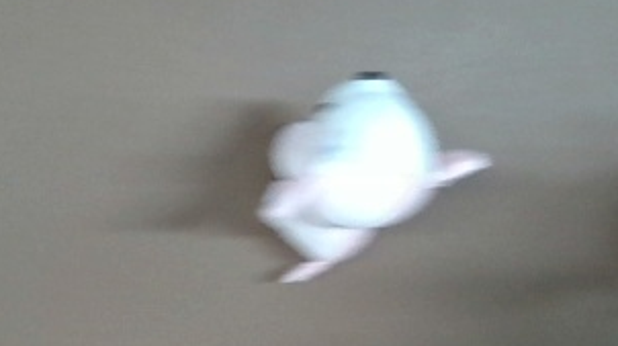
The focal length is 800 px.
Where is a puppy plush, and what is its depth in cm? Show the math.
Position in the image: (359, 162)
Edges: (314, 112), (389, 226)
Size in the image = √((389 - 314)² + (226 - 112)²) = 136 px
Actual size ≈ 10.0 cm
Depth = focal length · actual size / size in the image = 800 · 10.0 / 136 = 58.8 cm
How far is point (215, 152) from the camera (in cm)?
69.1
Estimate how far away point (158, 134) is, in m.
0.68
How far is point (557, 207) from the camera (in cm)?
76.8
